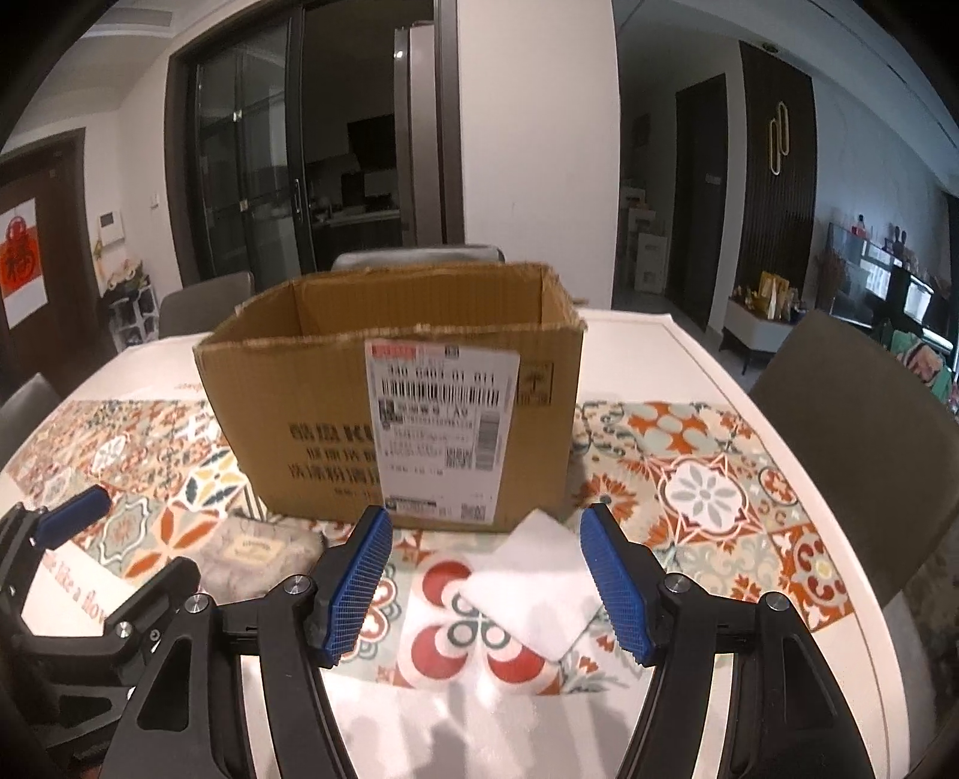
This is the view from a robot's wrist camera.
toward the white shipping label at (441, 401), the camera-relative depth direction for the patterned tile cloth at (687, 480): closer
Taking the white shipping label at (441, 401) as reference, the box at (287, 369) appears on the left side in the photo.
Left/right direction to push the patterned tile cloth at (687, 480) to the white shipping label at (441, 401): left.
